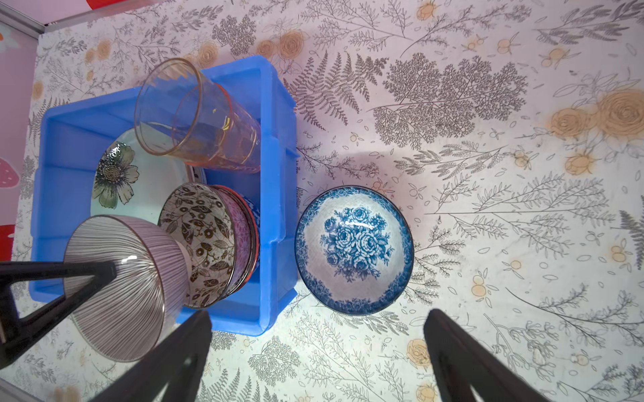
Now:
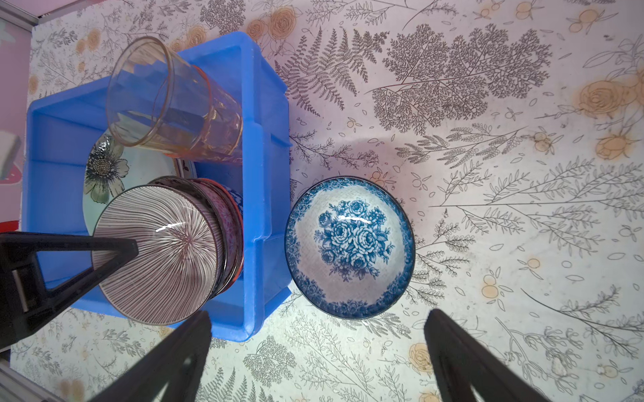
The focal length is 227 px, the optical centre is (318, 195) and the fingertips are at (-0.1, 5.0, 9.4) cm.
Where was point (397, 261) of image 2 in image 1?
[397, 262]
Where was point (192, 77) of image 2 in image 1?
[215, 94]
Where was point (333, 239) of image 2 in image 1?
[337, 243]
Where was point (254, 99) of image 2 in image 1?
[272, 115]
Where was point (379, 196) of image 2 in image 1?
[381, 203]
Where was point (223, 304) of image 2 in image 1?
[235, 303]
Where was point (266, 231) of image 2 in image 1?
[281, 234]
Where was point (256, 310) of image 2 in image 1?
[271, 306]
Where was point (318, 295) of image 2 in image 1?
[325, 294]
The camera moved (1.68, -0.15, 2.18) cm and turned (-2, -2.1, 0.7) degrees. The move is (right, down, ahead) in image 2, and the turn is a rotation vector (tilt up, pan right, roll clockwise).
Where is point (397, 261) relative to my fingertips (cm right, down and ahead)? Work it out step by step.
Same point in image 1: (397, 262)
Lens distortion: small
Corrected for the turn = (397, 262) rotated by (2, 2.1, -0.7) degrees = (406, 253)
Shift in x = 406 - 397 = 9 px, too small to triangulate
Depth by eye ~ 20.5 cm
Right of the camera ~ 7.2 cm
Down from the camera ~ 5.6 cm
Offset = (right, down, depth) - fingertips = (7.2, 5.6, 20.5) - (-0.1, 5.0, 9.4) = (7.3, 0.6, 11.1) cm
If I closed now, would that point be between the fingertips? no
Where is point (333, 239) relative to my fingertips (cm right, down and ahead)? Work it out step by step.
Same point in image 1: (337, 243)
Lens distortion: small
Corrected for the turn = (337, 243) rotated by (2, 2.1, -0.7) degrees = (346, 235)
Shift in x = 346 - 333 = 13 px
Pixels from centre = 346 - 318 = 28 px
Depth = (focal length * move right - pixels from centre * move ahead) / shift = (227 * 1.68 - 28 * 2.18) / 13 = (381.36 - 61.04) / 13 = 320.32 / 13 = 24.6 cm
Right of the camera ~ 1.7 cm
Down from the camera ~ 4.4 cm
Offset = (right, down, depth) - fingertips = (1.7, 4.4, 24.6) - (-0.1, 5.0, 9.4) = (1.8, -0.6, 15.2) cm
If I closed now, would that point be between the fingertips? no
